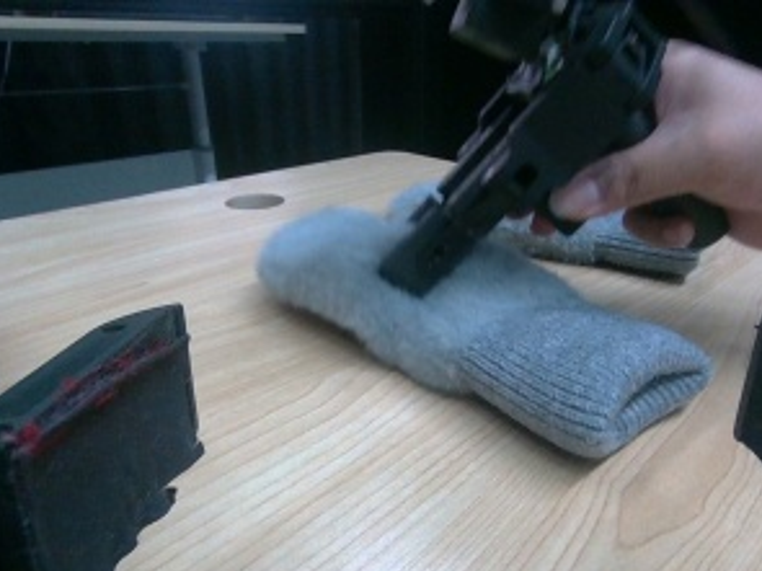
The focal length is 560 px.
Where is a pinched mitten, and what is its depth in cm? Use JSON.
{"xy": [502, 339], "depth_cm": 21.4}
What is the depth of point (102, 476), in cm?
6.7
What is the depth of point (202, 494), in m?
0.179
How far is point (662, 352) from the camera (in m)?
0.201
